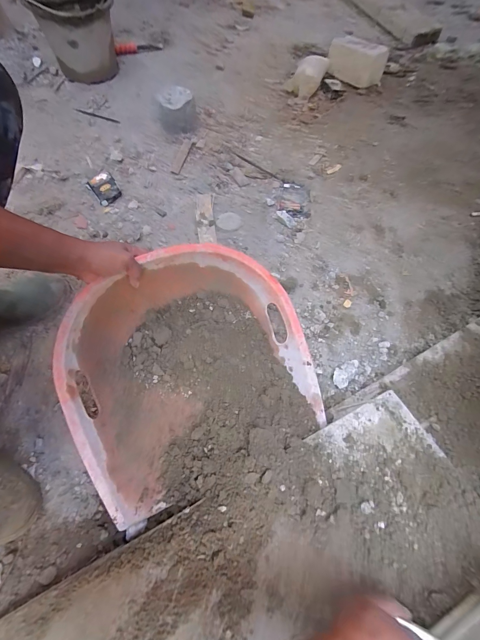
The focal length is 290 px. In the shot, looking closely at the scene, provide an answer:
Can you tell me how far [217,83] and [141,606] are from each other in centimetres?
150.9

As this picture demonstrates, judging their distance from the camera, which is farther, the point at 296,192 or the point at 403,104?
the point at 403,104

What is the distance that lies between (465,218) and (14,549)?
1254 millimetres

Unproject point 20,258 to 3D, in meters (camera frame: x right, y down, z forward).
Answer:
(-0.308, -0.086, 0.406)

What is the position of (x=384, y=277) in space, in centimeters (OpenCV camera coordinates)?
(35.8, -10.5, 71.6)

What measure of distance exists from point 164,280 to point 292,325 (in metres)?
0.29

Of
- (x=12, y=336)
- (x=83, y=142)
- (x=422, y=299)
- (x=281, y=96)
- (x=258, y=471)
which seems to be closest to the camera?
(x=258, y=471)

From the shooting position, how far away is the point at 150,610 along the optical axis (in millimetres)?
398

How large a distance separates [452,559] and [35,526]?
637 mm

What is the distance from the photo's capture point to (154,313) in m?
0.61

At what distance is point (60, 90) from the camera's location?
1.07 metres

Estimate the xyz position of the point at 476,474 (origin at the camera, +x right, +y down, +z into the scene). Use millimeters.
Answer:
(394, 258, 481)

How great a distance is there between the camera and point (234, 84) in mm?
1102

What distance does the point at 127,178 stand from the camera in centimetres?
85.0

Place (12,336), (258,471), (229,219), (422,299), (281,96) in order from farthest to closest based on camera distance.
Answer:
(281,96)
(229,219)
(422,299)
(12,336)
(258,471)

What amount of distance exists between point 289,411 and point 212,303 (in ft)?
0.90

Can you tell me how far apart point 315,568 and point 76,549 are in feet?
1.20

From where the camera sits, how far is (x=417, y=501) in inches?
18.00

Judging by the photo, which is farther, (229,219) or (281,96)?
(281,96)

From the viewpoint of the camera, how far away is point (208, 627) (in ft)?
1.29

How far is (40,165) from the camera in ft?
2.79

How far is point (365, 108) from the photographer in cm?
110.5

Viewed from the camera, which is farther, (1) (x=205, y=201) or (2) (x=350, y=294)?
(1) (x=205, y=201)
